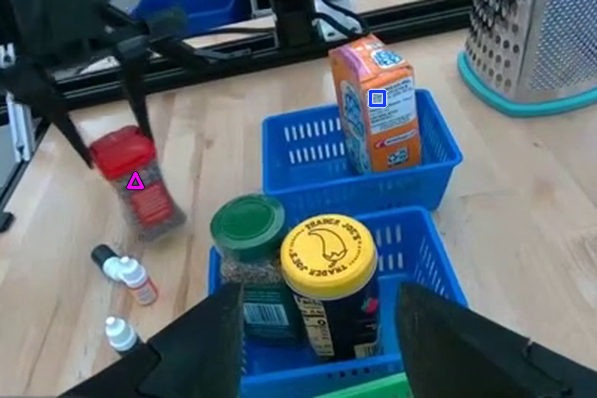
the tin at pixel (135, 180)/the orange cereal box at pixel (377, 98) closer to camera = the orange cereal box
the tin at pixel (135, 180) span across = 40 mm
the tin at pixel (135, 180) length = 96 mm
